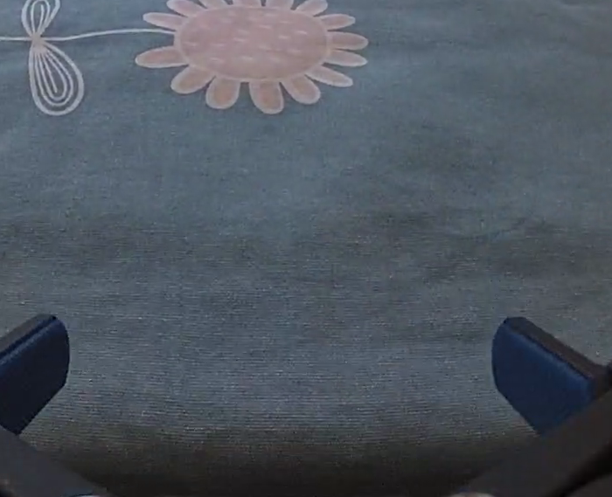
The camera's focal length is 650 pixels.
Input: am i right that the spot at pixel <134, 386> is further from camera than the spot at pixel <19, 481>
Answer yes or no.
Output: Yes
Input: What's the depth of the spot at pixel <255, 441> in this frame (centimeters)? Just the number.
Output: 25.3
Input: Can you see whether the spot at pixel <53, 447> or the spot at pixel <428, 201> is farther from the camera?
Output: spot at pixel <428, 201>
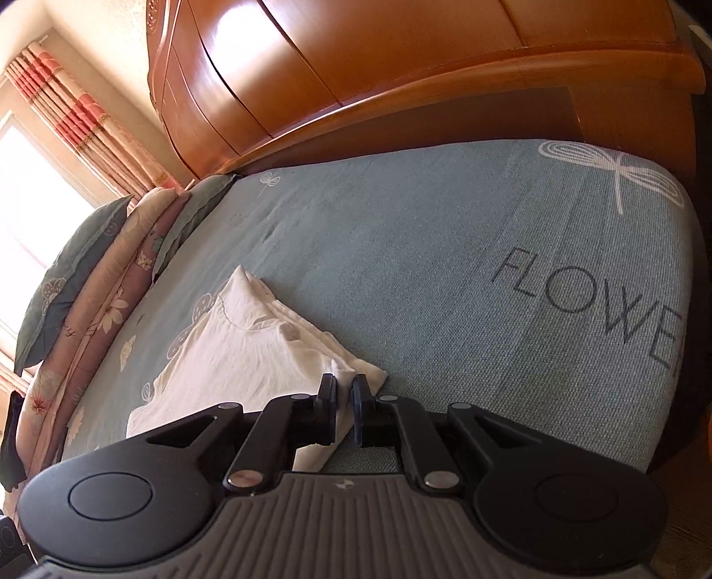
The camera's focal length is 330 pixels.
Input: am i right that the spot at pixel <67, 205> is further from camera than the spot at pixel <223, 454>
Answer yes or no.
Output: Yes
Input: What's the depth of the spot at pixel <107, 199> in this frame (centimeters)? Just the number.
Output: 193.1
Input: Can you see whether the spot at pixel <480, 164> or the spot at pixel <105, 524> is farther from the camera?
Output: spot at pixel <480, 164>
